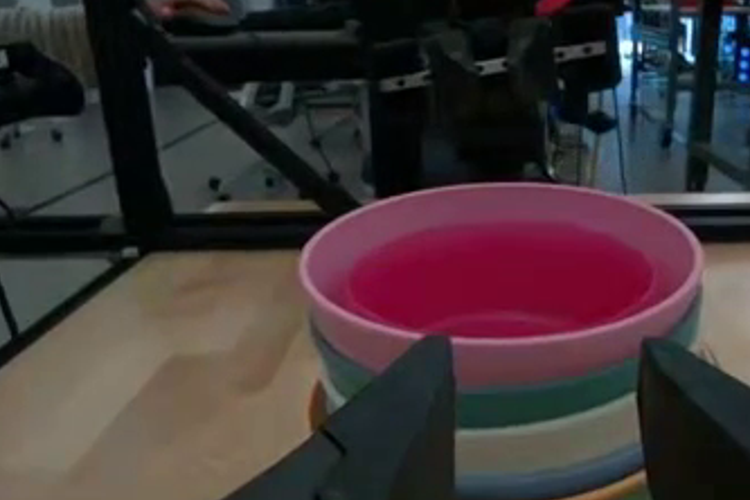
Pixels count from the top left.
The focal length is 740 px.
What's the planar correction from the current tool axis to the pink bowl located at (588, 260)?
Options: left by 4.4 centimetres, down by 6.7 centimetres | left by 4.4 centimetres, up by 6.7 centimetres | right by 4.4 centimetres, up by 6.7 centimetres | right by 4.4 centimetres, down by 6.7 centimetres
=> right by 4.4 centimetres, down by 6.7 centimetres
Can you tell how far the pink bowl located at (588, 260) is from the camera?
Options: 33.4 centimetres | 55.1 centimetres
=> 33.4 centimetres
